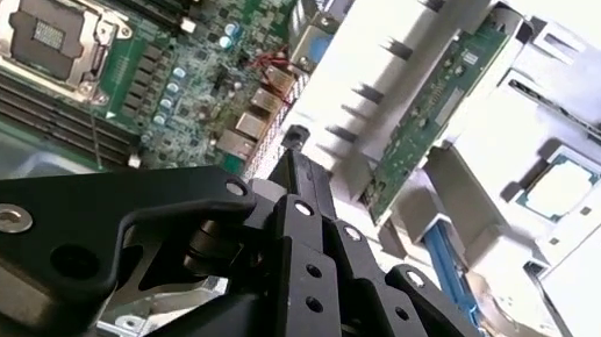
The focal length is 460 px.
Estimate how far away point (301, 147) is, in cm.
20.0
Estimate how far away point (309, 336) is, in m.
0.07
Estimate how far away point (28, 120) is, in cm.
35.2
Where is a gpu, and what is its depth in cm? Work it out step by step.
Location: (435, 101)
Endpoints: (365, 202), (495, 20)
Span in pixels = √((495 - 365)² + (202 - 20)²) = 224 px
Actual span ≈ 15.1 cm
Depth = focal length × actual span / span in pixels = 460 × 15.1 / 224 = 31.0 cm
